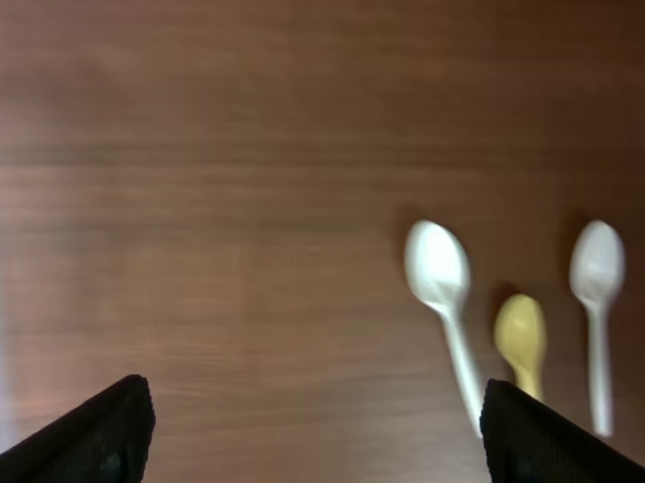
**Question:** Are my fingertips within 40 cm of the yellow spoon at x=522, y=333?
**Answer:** yes

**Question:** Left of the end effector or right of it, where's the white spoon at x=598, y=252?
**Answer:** right

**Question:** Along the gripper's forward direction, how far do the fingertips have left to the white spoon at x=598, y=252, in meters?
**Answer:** 0.204 m

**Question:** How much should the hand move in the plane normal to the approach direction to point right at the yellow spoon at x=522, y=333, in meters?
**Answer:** right by 0.143 m, down by 0.115 m

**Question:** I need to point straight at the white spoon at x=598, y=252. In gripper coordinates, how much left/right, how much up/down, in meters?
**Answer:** right by 0.198 m, down by 0.064 m

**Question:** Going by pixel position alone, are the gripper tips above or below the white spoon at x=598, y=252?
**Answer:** below

